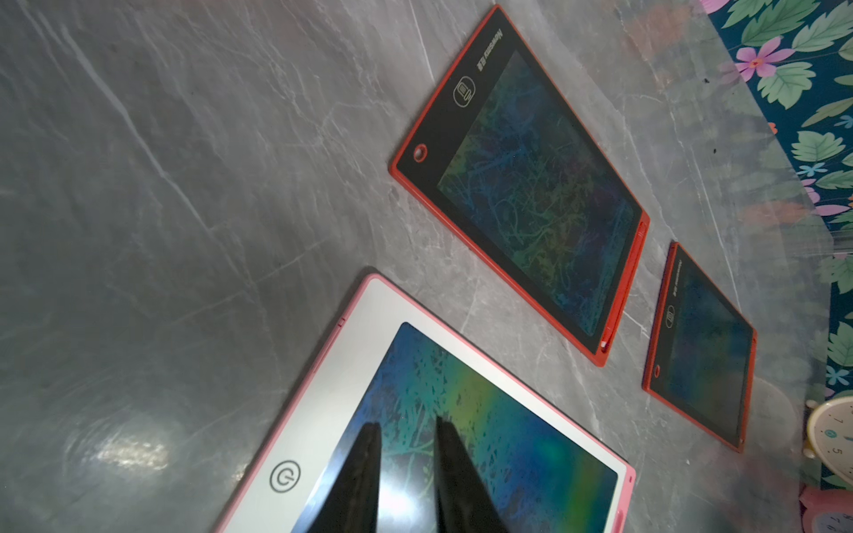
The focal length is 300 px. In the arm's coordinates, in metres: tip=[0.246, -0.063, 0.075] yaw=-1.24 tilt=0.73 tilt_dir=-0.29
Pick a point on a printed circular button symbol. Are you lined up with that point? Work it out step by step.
Printed circular button symbol: at (285, 472)
Spot straight below the gripper: (360, 384)
Error right in the picture ≈ -0.034 m
Error up in the picture ≈ -0.033 m
Picture right, in the arm's axes = (cos(yaw), sin(yaw)) = (cos(-1.24), sin(-1.24)) = (0.325, -0.946)
Picture up, in the arm's axes = (-sin(yaw), cos(yaw)) = (0.946, 0.325)
Move = error right * picture right + error up * picture up = -0.034 * (0.325, -0.946) + (-0.033) * (0.946, 0.325) = (-0.042, 0.021) m
Goal = tip + move = (0.246, -0.063) + (-0.042, 0.021) = (0.204, -0.042) m
Length of the move = sqrt((-0.042)^2 + 0.021^2) = 0.047 m
Lined up (within 0.02 m)? 0.047 >= 0.02, so no
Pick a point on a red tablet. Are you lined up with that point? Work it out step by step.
Red tablet: at (499, 160)
Spot straight below the gripper: (360, 384)
Error right in the picture ≈ 0.090 m
Error up in the picture ≈ 0.128 m
Picture right, in the arm's axes = (cos(yaw), sin(yaw)) = (cos(-1.24), sin(-1.24)) = (0.325, -0.946)
Picture up, in the arm's axes = (-sin(yaw), cos(yaw)) = (0.946, 0.325)
Move = error right * picture right + error up * picture up = 0.090 * (0.325, -0.946) + 0.128 * (0.946, 0.325) = (0.150, -0.044) m
Goal = tip + move = (0.246, -0.063) + (0.150, -0.044) = (0.396, -0.107) m
Length of the move = sqrt(0.150^2 + (-0.044)^2) = 0.156 m
Lined up (within 0.02 m)? 0.156 >= 0.02, so no
